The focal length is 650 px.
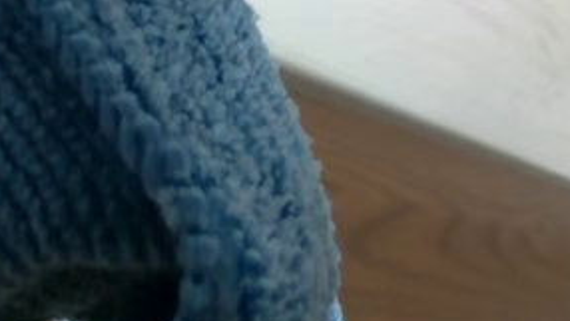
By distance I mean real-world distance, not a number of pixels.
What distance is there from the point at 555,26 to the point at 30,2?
1.540ft

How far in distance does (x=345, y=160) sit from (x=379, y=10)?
0.125 metres

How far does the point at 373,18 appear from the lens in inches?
17.43

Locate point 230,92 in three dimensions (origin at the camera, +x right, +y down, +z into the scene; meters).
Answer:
(-0.006, -0.008, 0.072)

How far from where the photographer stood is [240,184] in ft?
0.225

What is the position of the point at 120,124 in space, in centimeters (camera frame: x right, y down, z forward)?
(-1.7, -0.4, 6.4)

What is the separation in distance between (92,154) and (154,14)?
1.6 centimetres

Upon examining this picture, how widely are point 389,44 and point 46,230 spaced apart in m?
0.436

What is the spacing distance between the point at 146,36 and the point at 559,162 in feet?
2.676

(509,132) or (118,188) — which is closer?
(118,188)

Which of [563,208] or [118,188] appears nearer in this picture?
[118,188]

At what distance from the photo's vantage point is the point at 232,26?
0.247 feet

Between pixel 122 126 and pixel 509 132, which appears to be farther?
pixel 509 132

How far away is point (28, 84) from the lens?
2.62 inches

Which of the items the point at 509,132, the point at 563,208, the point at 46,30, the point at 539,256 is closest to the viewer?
the point at 46,30

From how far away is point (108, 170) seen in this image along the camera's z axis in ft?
0.224

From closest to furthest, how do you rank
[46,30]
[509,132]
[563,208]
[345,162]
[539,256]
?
[46,30]
[345,162]
[509,132]
[539,256]
[563,208]

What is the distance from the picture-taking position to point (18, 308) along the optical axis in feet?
0.253

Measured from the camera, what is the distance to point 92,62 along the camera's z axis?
0.209 feet

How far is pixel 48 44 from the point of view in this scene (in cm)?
6.4

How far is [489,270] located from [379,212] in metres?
0.186

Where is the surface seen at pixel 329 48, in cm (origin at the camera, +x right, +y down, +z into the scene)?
(3.2, -8.3, 48.0)

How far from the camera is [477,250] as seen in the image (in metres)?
0.645
